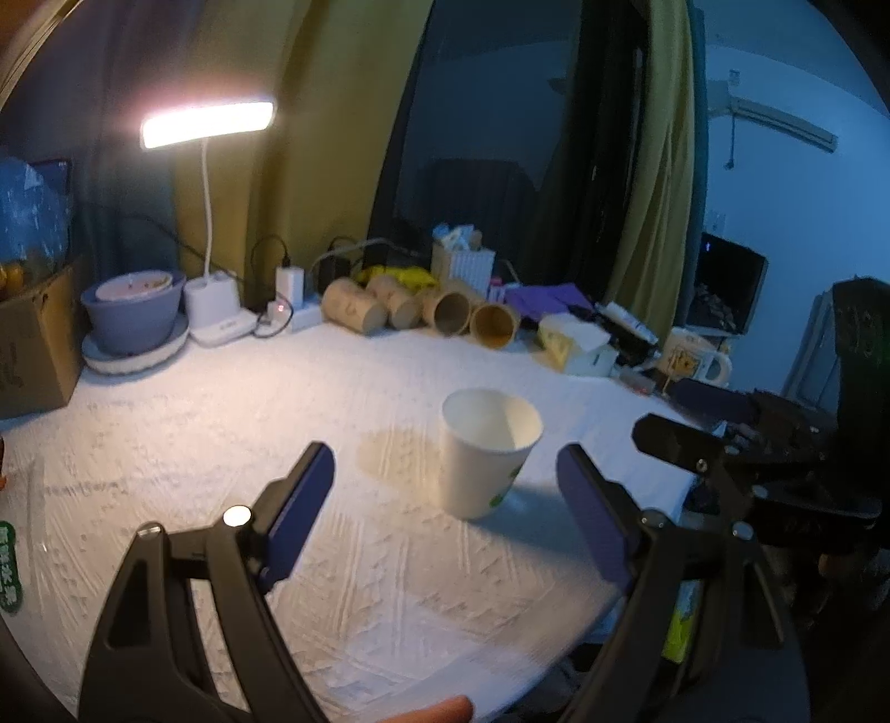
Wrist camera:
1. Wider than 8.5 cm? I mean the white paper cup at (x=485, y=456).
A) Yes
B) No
B) No
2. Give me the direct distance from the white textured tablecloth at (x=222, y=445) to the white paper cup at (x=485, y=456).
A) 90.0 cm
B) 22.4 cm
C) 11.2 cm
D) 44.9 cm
B) 22.4 cm
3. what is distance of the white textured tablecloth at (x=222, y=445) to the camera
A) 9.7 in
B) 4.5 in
A) 9.7 in
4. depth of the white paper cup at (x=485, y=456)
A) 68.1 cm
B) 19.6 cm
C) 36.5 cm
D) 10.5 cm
B) 19.6 cm
